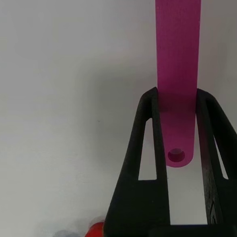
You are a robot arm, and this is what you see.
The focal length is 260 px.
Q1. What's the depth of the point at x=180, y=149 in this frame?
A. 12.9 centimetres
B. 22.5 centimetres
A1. A.

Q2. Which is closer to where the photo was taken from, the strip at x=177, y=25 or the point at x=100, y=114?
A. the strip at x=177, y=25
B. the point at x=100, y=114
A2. A.

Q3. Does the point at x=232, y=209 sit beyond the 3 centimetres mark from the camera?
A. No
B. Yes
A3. B.

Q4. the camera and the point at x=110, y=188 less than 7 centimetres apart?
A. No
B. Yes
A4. A.

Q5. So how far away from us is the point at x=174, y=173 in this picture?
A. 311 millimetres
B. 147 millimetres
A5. B.

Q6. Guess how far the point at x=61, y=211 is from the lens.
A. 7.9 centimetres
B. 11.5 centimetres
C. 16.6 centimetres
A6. C.

